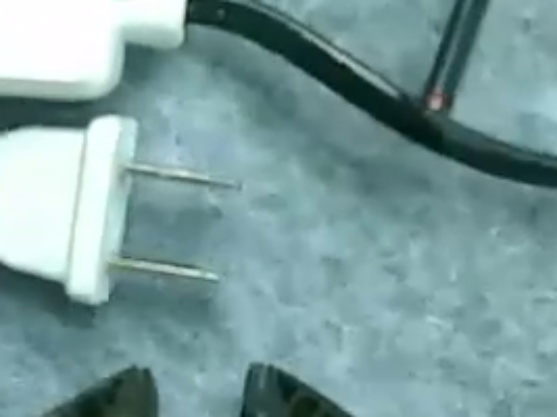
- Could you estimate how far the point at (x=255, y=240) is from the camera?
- 4.9 inches
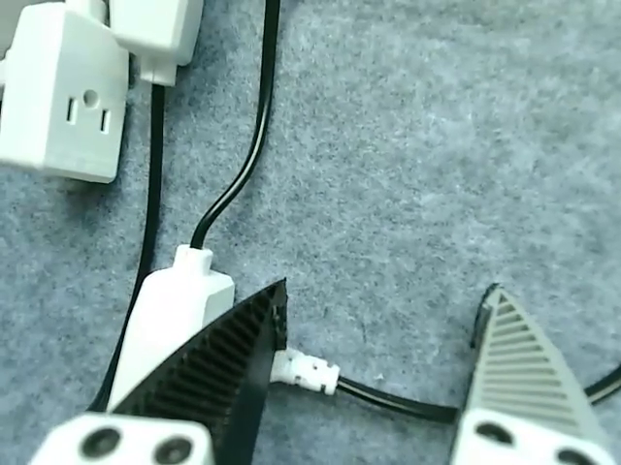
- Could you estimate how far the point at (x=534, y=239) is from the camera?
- 4.7 inches
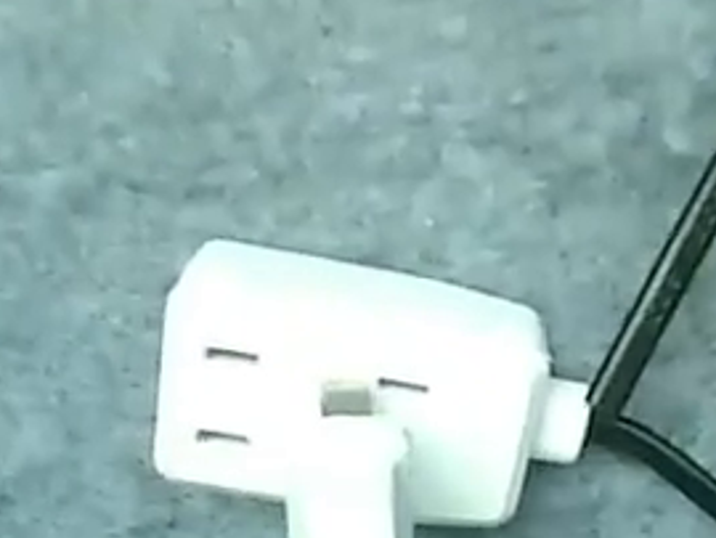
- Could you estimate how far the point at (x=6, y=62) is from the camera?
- 6.4 inches
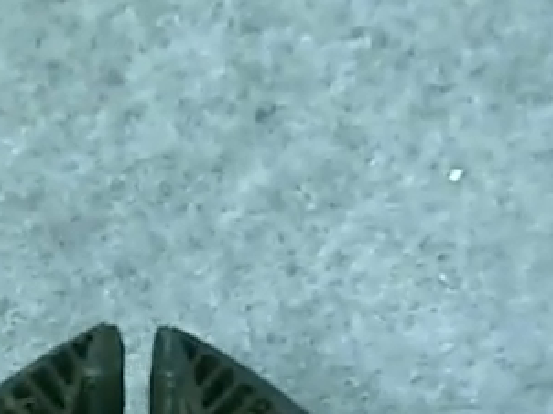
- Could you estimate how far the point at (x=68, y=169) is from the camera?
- 5.4 inches
